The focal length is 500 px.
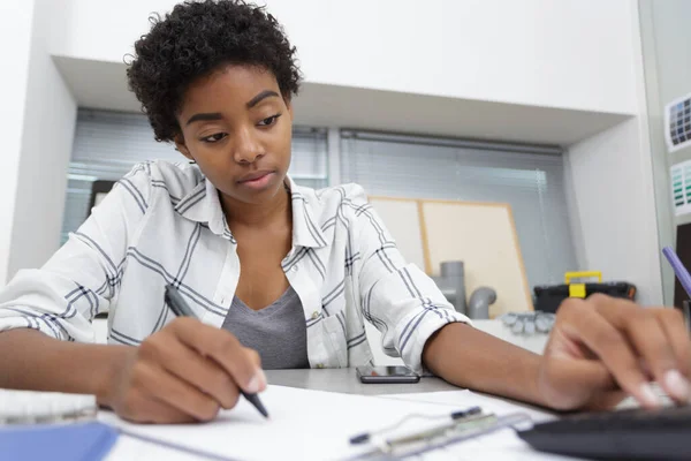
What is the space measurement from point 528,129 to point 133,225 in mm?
1837

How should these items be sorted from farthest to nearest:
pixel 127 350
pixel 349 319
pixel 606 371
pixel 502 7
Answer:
pixel 502 7, pixel 349 319, pixel 127 350, pixel 606 371

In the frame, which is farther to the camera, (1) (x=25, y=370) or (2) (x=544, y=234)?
(2) (x=544, y=234)

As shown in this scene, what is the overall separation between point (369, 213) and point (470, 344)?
0.45 meters

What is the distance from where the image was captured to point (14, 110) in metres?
1.38

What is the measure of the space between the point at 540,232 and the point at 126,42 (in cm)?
184

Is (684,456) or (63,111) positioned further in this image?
(63,111)

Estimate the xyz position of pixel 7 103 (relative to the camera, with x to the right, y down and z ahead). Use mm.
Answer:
(-925, -348, 1376)

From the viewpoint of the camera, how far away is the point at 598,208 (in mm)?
2219

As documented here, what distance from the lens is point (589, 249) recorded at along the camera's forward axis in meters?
2.26

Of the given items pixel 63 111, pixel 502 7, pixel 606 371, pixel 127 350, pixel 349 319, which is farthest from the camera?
pixel 502 7

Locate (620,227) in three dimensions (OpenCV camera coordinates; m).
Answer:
(1.16, -0.01, 2.12)

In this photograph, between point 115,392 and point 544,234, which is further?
point 544,234

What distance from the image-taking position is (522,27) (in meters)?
2.04

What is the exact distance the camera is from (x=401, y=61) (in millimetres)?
1873

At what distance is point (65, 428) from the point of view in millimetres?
344

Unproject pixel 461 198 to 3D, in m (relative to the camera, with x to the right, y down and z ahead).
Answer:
(0.51, -0.14, 2.22)

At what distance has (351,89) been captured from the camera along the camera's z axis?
5.95ft

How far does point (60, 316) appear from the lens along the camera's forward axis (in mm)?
673

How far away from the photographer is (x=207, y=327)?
0.41 meters

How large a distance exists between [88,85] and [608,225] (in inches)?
83.5

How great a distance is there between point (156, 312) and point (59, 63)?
1148 millimetres

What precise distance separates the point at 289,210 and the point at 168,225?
0.81ft
